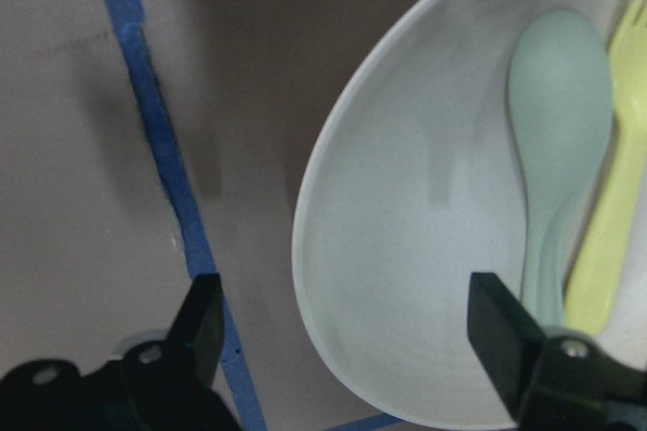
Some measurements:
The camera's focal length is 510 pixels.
**Question:** Relative to the hand, does the fork at pixel column 593, row 284 fall on the left or right?
**Answer:** right

**Question:** Relative to the hand, does the spoon at pixel column 558, row 78 fall on the left or right?
**Answer:** right

**Question:** Relative to the claw's center line in the wrist camera, how far up or down is the spoon at pixel column 558, row 78?
**Answer:** 7cm up

**Question:** What forward advance puts the fingertips level with the fork at pixel column 593, row 284?
**Answer:** about 5cm

